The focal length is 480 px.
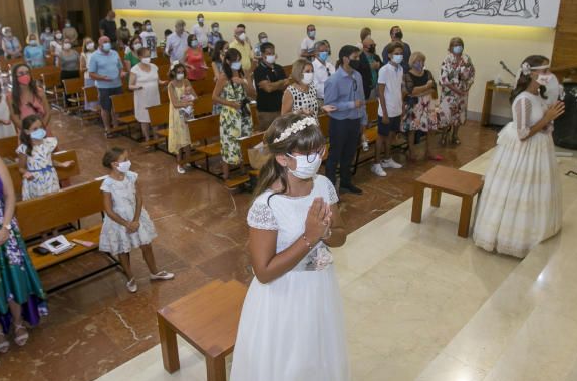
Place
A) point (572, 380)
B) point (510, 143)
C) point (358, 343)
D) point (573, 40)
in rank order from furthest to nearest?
point (573, 40) → point (510, 143) → point (358, 343) → point (572, 380)

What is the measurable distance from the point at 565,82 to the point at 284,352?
6.70 meters

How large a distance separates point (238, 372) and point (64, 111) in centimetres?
914

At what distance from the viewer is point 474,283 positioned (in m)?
4.14

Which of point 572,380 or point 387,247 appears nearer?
point 572,380

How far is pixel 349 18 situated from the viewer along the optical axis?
404 inches

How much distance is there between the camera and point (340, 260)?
4.35m

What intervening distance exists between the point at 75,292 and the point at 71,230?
1.29 metres

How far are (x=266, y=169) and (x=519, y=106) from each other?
2913 mm

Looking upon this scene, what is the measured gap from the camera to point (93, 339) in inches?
144

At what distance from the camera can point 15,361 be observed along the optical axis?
3436mm

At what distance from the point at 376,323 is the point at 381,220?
1747 mm

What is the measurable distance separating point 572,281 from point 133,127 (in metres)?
7.17

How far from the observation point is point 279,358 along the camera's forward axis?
215 centimetres

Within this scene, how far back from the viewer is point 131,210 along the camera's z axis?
4100 millimetres

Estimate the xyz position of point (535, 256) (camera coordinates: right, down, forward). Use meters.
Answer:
(2.00, 0.53, 4.18)

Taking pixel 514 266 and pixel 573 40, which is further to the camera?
pixel 573 40

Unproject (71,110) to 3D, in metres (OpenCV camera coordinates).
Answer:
(-4.64, -1.70, 9.83)

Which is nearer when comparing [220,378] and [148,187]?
[220,378]

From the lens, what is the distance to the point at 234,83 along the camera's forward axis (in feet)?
19.5

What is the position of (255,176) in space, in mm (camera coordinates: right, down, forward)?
(-437, -179, 6044)

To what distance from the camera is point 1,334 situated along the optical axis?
3540 mm

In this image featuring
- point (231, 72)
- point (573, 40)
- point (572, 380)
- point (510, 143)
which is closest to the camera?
point (572, 380)
